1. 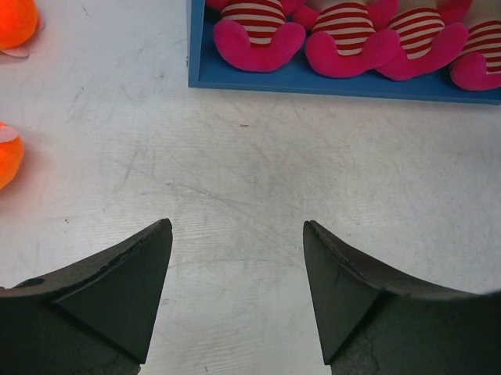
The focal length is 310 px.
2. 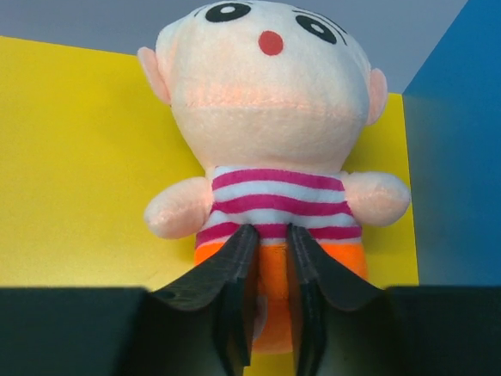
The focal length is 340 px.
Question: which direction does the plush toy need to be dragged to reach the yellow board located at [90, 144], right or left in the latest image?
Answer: left

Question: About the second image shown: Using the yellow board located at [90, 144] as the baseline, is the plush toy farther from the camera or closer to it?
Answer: closer

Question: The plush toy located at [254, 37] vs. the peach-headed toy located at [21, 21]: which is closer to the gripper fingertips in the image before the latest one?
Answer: plush toy

